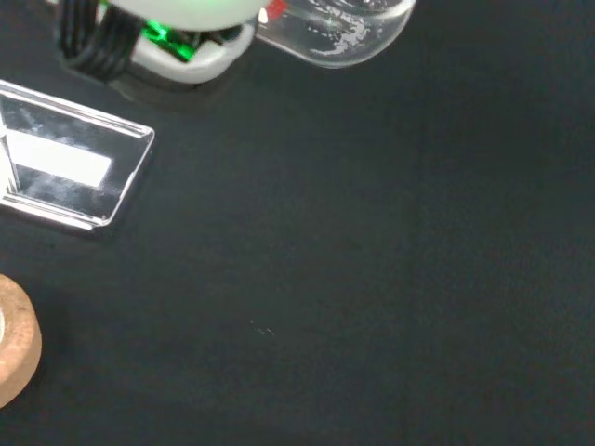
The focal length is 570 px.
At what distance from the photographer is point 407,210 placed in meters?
0.467

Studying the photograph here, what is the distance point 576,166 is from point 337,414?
35.9 centimetres

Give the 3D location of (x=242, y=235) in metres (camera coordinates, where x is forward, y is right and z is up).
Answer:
(0.414, -0.042, -0.009)

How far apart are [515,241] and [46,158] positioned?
37.2 centimetres

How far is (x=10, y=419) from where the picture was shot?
31.3 cm

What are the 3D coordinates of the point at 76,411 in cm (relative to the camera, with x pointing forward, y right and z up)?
(32.3, -12.6, -10.6)

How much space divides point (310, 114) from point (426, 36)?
7.83 inches

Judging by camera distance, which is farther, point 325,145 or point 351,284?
point 325,145

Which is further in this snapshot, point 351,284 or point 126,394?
point 351,284

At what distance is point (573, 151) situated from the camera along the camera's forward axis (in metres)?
0.565

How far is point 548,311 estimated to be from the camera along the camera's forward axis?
443 mm

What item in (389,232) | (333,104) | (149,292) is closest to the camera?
(149,292)

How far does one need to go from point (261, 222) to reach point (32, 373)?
18.1 centimetres

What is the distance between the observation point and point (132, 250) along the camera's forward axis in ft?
1.270

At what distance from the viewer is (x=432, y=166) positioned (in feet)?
1.652

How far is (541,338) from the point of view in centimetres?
42.7

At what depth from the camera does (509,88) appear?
598 millimetres

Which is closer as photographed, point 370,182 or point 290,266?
point 290,266

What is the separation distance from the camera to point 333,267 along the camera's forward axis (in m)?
0.417

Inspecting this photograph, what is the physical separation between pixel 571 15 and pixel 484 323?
19.55 inches

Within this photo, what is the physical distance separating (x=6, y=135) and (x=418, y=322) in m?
0.327

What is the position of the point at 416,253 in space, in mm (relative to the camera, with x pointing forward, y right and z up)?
(444, 91, -23)

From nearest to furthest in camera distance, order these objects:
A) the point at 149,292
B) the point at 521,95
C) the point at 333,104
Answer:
1. the point at 149,292
2. the point at 333,104
3. the point at 521,95
